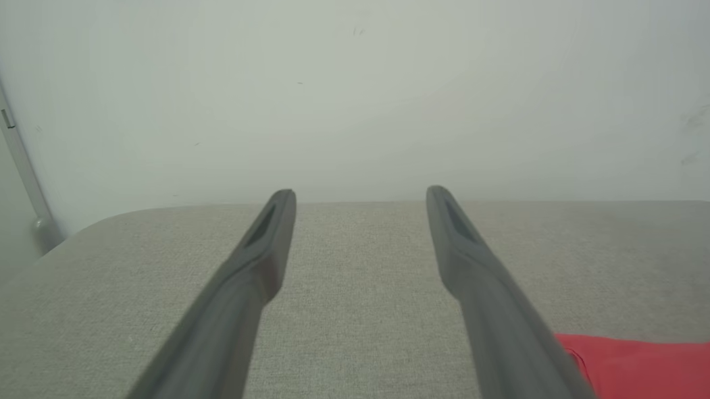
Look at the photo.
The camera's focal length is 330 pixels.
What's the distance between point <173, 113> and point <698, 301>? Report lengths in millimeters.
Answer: 805 mm
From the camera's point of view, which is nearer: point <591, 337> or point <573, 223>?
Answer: point <591, 337>
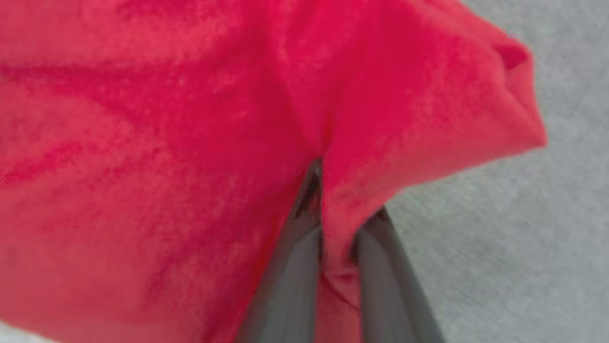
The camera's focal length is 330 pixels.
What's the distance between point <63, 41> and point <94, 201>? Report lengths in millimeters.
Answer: 44 mm
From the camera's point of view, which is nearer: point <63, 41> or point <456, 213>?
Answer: point <63, 41>
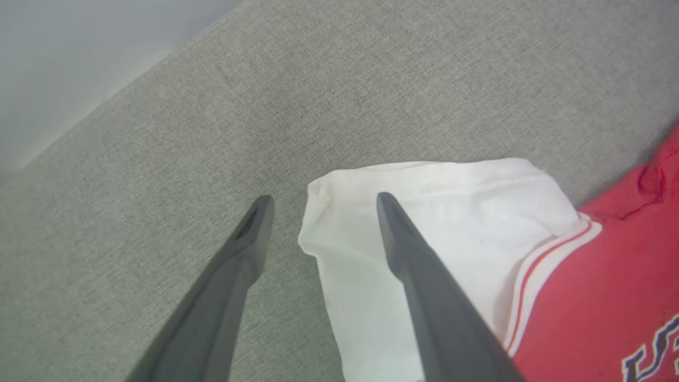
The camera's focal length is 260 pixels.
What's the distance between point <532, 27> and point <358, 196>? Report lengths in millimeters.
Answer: 155 mm
